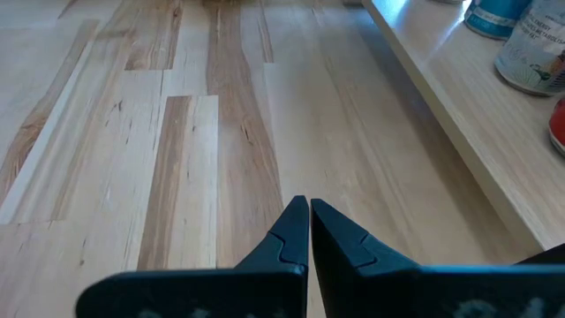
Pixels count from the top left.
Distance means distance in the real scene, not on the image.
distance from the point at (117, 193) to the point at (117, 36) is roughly 20.1 centimeters
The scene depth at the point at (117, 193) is 18.9 centimeters.
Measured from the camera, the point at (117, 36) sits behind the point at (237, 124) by 6.5 centimeters.
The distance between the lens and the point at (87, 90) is 24.6 centimeters.
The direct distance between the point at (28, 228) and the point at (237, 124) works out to 14.9 centimeters.
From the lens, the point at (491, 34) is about 26.1 centimeters away.
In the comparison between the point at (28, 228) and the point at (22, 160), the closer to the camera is the point at (28, 228).
